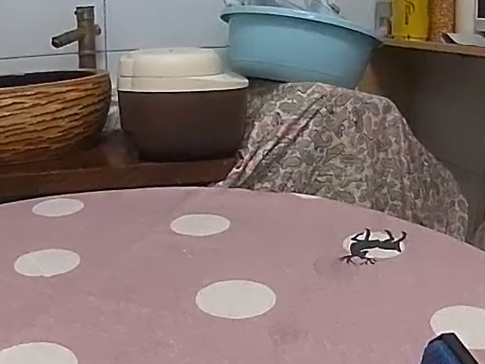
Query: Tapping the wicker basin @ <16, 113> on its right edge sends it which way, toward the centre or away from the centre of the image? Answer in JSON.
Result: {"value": "away from the centre"}
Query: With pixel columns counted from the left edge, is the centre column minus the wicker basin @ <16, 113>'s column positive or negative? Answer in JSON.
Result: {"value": "positive"}
